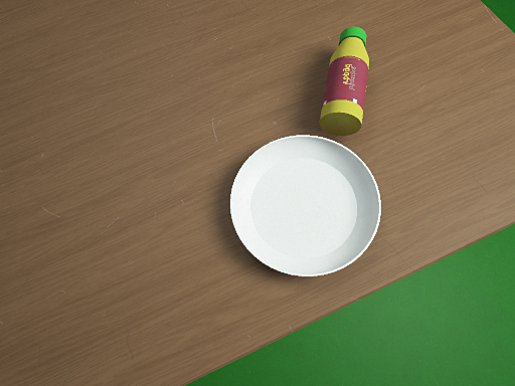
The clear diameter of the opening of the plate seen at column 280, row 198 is 14 cm.
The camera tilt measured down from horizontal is 69°.
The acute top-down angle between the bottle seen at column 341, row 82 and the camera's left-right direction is 78°.
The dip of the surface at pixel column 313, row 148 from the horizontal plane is 39°.
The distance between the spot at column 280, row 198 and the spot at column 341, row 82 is 13 cm.
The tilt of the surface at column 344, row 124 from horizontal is 90°.
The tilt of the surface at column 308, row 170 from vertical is 90°.
